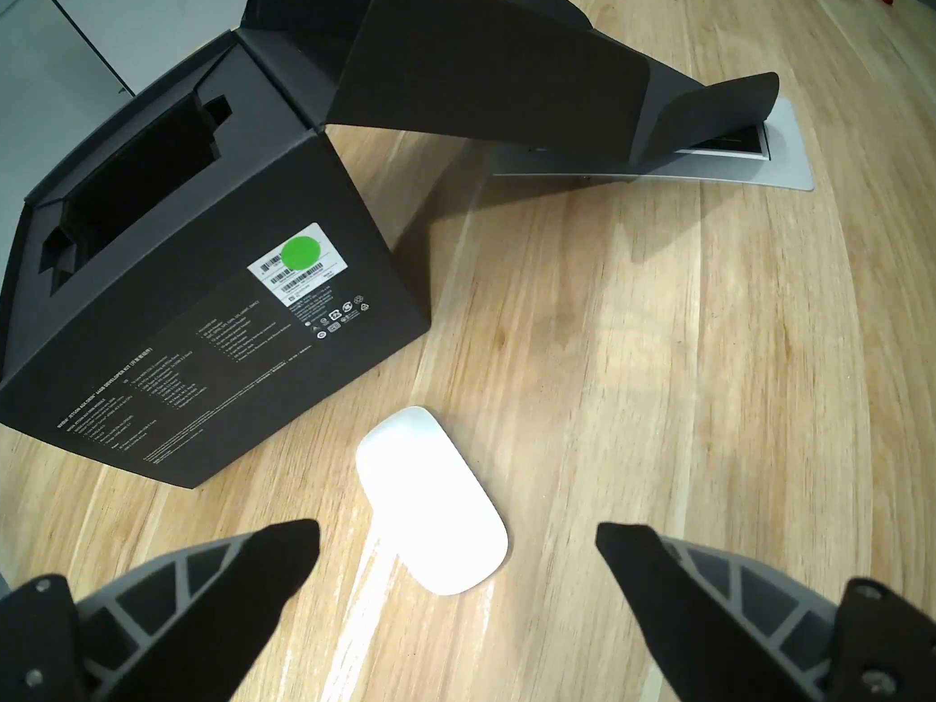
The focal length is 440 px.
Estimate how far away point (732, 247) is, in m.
0.265
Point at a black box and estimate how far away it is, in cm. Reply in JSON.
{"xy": [203, 282], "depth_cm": 18.8}
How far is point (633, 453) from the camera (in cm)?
23.5
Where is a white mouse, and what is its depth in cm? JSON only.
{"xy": [430, 505], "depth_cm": 24.8}
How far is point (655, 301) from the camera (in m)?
0.265
